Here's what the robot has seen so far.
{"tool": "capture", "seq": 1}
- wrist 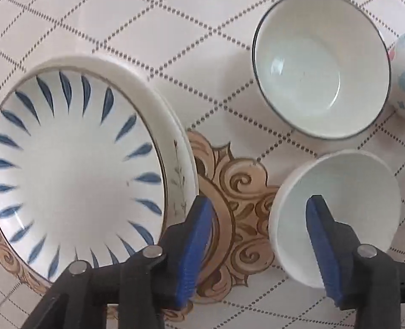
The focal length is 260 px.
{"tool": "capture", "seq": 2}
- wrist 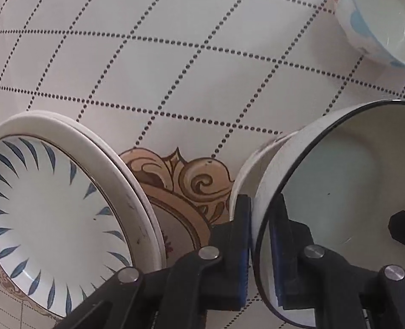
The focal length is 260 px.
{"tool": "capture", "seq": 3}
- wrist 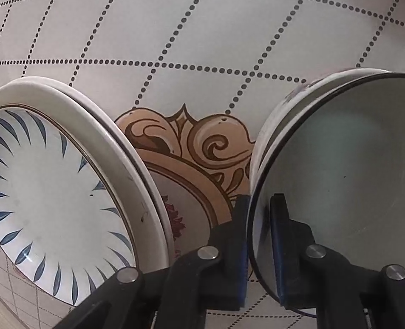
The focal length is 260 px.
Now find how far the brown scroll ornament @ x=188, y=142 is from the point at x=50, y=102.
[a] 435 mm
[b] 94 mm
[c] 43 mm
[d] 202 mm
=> b
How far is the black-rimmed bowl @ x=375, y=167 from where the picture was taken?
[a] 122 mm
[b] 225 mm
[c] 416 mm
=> a
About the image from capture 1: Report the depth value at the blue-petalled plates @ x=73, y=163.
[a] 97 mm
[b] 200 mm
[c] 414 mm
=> b
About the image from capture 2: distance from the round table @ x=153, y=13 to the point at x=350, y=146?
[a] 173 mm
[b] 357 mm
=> a
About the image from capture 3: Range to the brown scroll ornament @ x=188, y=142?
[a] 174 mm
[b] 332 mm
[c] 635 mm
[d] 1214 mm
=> a
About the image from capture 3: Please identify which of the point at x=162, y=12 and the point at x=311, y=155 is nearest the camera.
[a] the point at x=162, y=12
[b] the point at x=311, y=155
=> b
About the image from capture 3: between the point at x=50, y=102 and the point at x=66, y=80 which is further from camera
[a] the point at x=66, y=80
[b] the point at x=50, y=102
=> a
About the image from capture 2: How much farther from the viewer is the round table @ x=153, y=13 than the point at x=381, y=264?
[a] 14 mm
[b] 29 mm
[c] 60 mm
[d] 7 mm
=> c
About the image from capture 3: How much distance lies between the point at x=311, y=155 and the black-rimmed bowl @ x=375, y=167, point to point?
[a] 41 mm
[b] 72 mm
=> a
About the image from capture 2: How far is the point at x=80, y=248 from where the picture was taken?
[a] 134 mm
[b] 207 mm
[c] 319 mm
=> b
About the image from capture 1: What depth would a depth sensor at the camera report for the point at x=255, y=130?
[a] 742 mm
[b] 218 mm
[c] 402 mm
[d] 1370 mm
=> b
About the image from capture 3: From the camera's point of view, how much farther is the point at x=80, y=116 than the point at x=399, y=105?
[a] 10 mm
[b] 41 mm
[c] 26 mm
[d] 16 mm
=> b
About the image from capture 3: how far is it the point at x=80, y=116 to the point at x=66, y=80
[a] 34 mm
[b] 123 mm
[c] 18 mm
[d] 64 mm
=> d
